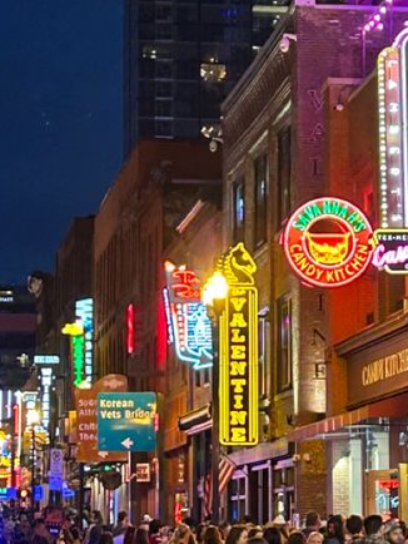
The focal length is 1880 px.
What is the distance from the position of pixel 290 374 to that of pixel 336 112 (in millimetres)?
6383

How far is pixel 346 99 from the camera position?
134 feet

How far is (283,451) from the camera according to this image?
141 feet

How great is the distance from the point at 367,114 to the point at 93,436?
24.6 meters

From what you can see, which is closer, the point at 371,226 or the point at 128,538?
the point at 128,538

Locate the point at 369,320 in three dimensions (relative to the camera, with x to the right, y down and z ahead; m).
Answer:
(3.51, 1.02, 39.71)

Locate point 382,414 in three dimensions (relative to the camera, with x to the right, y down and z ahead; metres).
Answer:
(3.30, 2.63, 34.68)

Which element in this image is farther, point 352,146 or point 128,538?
point 352,146

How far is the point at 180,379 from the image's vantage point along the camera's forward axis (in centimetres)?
6272

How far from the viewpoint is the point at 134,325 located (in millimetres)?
72858

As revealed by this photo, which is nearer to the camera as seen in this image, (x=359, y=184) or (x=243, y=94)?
(x=359, y=184)

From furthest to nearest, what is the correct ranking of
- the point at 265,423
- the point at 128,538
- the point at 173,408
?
1. the point at 173,408
2. the point at 265,423
3. the point at 128,538

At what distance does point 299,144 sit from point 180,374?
2249 centimetres

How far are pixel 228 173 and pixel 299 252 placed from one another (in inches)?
659

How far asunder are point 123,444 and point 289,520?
16.5 meters

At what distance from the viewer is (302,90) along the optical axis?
41796mm

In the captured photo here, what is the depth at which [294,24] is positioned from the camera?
1670 inches

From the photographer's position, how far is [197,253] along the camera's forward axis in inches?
2326

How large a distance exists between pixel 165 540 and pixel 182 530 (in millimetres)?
1926

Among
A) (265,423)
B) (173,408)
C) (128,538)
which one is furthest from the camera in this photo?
(173,408)

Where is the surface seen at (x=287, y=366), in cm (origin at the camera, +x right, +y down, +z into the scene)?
(194, 221, 4381)

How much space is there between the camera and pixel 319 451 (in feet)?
132

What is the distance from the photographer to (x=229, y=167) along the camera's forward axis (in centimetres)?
5189
